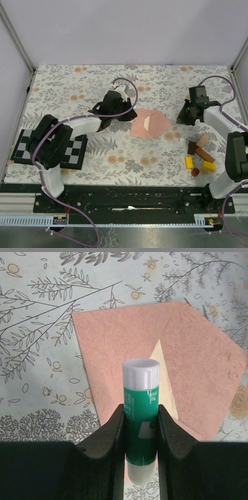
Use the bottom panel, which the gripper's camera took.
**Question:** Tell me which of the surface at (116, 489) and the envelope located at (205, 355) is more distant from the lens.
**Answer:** envelope located at (205, 355)

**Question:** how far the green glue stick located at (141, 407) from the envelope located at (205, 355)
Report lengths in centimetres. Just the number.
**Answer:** 16.3

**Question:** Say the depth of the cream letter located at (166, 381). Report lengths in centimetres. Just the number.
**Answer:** 23.2

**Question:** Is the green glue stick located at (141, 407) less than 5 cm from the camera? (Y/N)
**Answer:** N

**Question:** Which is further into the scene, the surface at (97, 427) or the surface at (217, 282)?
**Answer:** surface at (217, 282)

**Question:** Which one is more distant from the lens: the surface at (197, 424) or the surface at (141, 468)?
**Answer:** surface at (197, 424)

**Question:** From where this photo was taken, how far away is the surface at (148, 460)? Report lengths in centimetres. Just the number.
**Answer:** 12.4

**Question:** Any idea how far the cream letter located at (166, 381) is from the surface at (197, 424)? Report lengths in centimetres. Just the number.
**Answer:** 6.4

